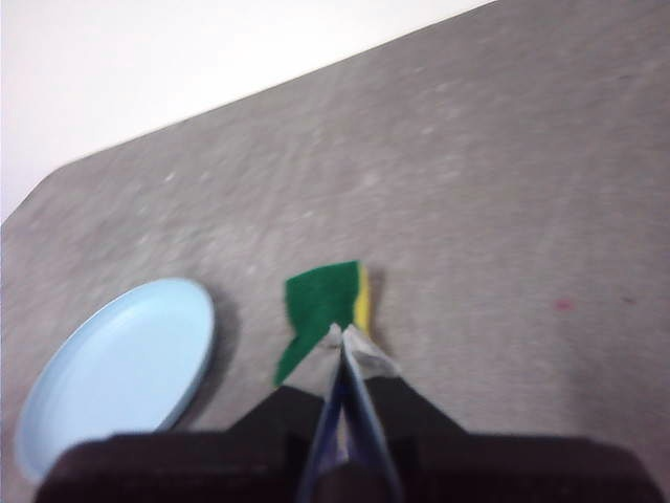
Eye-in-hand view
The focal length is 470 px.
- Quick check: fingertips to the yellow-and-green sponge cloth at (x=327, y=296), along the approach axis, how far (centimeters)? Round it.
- about 21 cm
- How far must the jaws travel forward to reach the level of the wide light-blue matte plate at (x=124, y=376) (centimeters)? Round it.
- about 25 cm
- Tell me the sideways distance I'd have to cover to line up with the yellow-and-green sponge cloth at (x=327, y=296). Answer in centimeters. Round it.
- left 1 cm
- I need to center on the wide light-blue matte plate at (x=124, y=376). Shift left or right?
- left
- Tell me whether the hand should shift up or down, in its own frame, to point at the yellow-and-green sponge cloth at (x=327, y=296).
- down
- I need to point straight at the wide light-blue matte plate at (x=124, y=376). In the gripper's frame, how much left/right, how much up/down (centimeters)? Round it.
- left 20 cm, down 19 cm
